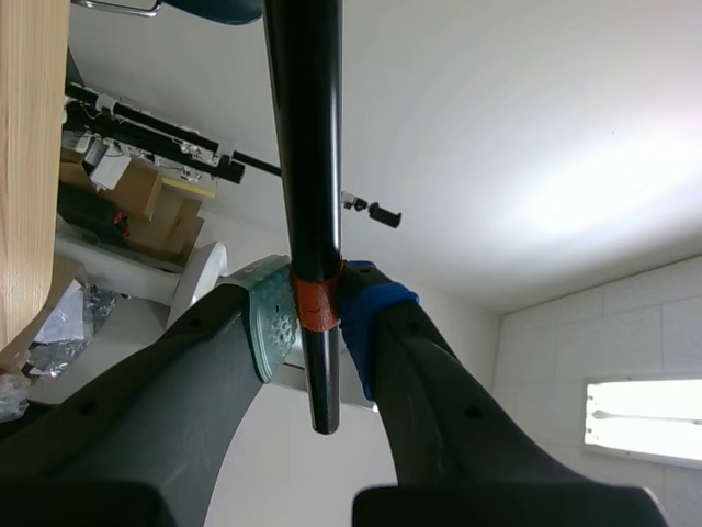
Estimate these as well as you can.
What's the camera-distance offset of pixel x=505, y=305 beyond pixel x=619, y=222? [cm] Leave out the unit. Answer: 98
I need to know: is pixel x=602, y=250 over 400 cm from the camera? True or false? Answer: False
what's the real distance pixel x=552, y=88 to pixel x=91, y=268
[cm] Leave out the unit. Answer: 189
Which of the two, pixel x=552, y=88 or pixel x=483, y=305, is further from the camera? Answer: pixel x=483, y=305
I wonder if pixel x=490, y=370 is further away from the camera than pixel x=91, y=268. True or false? Answer: True
